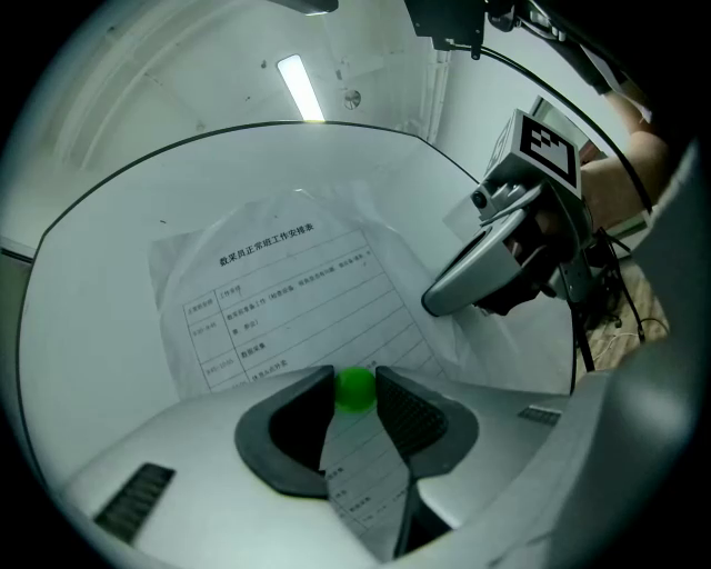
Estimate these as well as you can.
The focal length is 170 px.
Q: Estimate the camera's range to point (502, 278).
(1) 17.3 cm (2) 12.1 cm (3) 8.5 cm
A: 3
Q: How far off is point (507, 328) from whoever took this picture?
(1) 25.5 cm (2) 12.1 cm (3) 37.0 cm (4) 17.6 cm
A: 4
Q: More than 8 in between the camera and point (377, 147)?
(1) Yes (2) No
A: 1
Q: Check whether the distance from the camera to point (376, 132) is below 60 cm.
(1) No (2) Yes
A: 2
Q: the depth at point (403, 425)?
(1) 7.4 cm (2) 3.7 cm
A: 1
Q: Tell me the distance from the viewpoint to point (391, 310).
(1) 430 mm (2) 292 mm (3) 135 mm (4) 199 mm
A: 3
